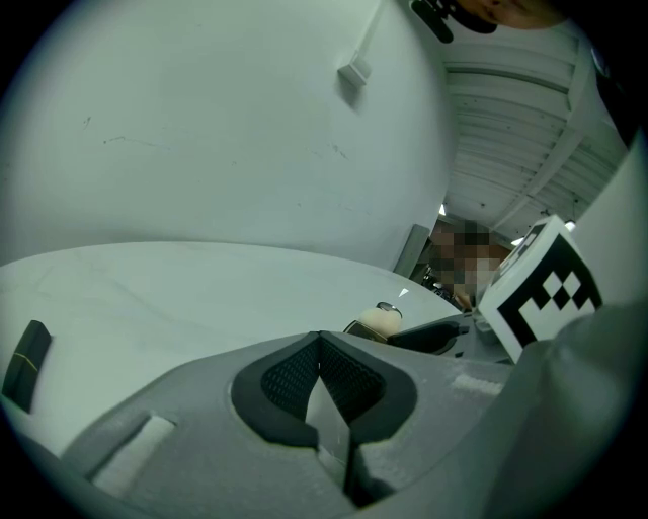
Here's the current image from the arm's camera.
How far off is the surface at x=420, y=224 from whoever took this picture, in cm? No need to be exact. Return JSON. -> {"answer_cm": 125}
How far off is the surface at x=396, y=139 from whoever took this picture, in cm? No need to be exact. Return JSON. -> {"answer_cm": 54}
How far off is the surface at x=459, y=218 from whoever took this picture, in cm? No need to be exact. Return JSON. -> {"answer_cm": 438}
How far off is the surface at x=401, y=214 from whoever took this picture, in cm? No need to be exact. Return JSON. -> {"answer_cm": 87}
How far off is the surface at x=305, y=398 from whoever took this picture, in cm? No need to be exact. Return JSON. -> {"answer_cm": 8}
